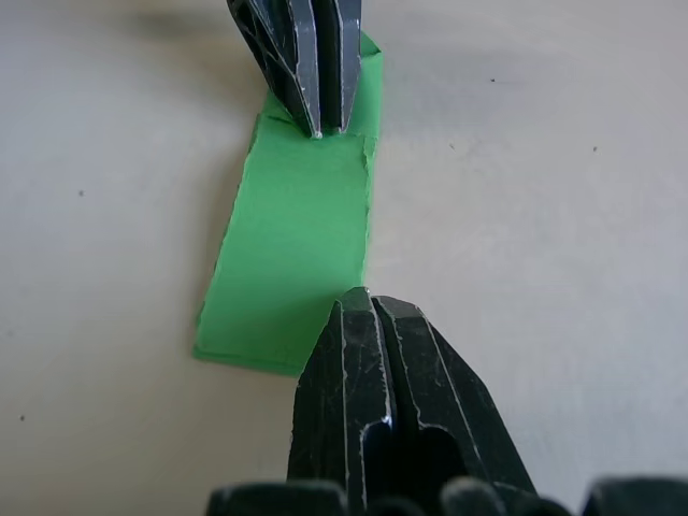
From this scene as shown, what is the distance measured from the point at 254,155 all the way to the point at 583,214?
0.329 ft

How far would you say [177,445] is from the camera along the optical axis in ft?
0.26

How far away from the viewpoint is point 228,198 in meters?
0.11

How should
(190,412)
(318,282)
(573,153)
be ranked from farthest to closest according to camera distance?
(573,153) → (318,282) → (190,412)

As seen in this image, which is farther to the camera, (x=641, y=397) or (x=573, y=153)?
(x=573, y=153)

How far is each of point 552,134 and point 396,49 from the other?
2.45 inches

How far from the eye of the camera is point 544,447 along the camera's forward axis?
0.09 m

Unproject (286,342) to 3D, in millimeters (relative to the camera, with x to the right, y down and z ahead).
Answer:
(-13, 20, 95)

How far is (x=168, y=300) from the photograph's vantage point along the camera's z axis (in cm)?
9.4

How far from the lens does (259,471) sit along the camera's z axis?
0.259 ft

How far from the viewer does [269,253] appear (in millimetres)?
105

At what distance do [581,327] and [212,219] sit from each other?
99 mm

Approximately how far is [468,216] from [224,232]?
6.7 cm

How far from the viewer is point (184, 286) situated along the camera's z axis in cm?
9.6

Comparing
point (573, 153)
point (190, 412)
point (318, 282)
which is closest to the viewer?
point (190, 412)

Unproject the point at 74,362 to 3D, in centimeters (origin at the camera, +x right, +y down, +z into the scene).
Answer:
(-5.5, 2.2, 8.5)

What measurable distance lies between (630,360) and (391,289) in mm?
64

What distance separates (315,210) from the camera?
0.11 m

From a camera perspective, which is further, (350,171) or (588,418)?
(350,171)

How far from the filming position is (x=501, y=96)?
0.15 meters

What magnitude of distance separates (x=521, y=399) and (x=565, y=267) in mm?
42

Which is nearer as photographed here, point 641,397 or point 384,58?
point 641,397

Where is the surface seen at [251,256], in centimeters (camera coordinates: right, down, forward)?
(-2.3, 0.0, 10.4)
